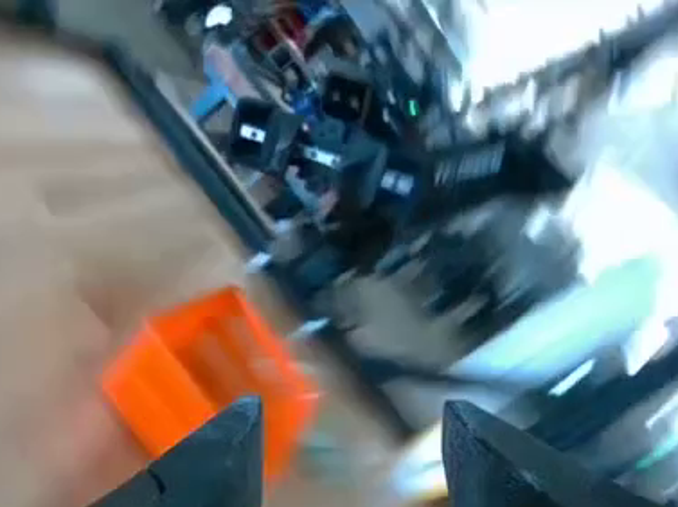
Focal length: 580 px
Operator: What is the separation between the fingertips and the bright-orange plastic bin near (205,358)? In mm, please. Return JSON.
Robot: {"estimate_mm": 353}
